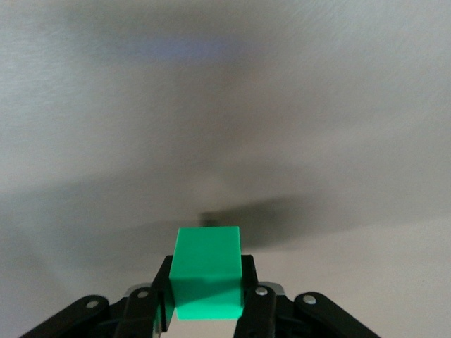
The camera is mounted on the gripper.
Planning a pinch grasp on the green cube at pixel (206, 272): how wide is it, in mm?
34 mm
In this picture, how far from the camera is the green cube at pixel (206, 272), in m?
0.127 m
